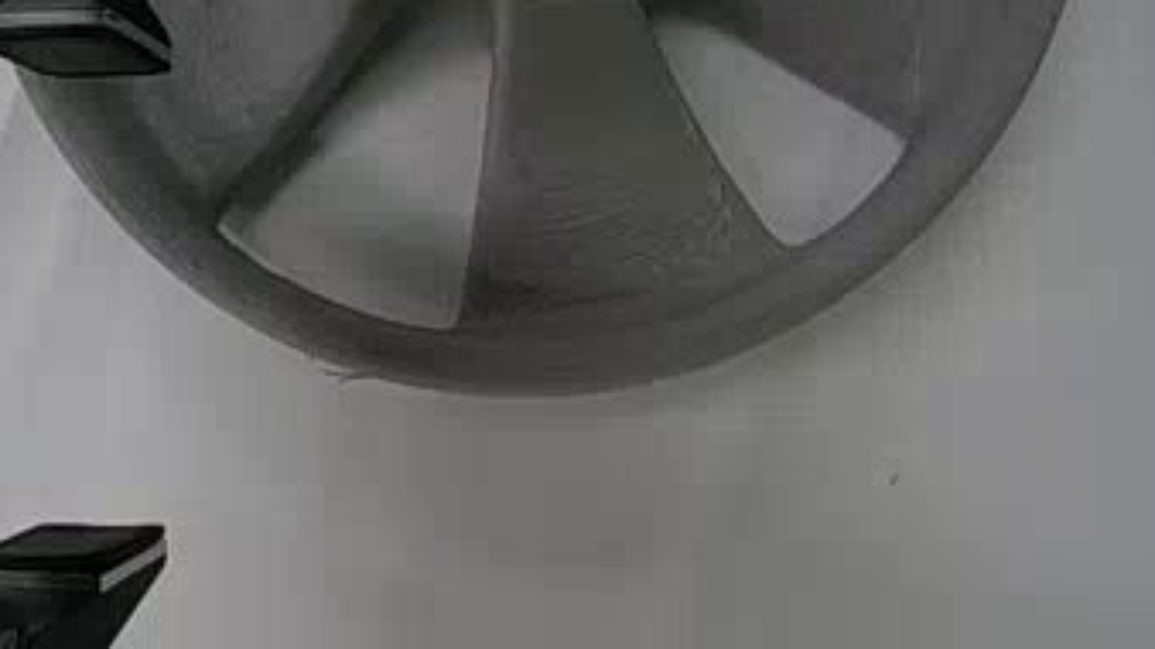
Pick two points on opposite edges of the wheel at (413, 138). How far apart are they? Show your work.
Real span ≈ 23.9 cm
Edges: (56, 138), (996, 138)
Apparent span = 996 - 56 = 940 px
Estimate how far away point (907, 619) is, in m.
0.219
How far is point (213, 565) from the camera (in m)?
0.228
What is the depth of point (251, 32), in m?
0.215
